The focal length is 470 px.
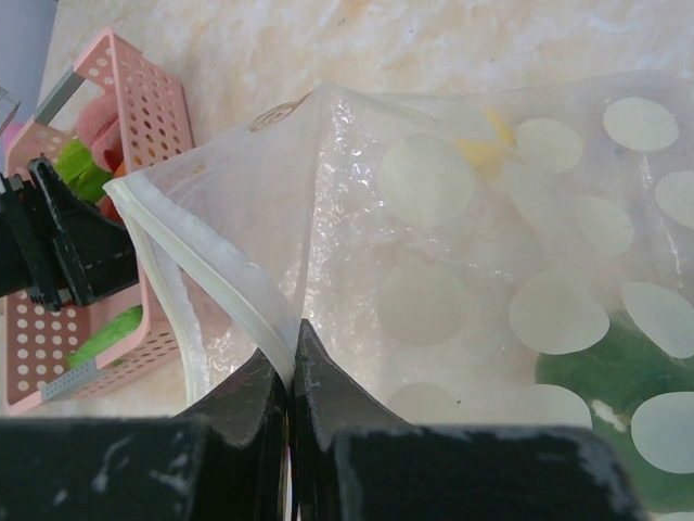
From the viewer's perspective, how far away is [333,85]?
0.347 m

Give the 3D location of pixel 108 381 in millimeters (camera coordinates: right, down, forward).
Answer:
(-202, 102, 378)

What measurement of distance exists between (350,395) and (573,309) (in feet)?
0.601

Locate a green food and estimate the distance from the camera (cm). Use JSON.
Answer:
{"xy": [626, 423], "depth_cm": 20.9}

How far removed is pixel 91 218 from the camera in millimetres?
304

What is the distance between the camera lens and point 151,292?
0.299 m

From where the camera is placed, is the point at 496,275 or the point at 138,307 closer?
the point at 496,275

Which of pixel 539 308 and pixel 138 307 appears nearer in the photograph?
pixel 539 308

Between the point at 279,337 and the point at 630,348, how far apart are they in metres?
0.176

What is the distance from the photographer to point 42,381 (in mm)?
397

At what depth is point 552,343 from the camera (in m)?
0.236

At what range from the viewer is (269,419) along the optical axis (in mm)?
76

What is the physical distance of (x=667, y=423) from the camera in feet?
0.664

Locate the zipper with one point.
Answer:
(192, 261)

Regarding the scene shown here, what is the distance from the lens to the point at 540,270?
250 millimetres

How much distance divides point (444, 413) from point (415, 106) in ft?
0.620

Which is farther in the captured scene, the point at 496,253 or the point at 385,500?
the point at 496,253

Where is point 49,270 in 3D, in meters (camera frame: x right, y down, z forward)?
(-0.192, 0.007, 0.284)

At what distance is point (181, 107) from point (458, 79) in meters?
0.269
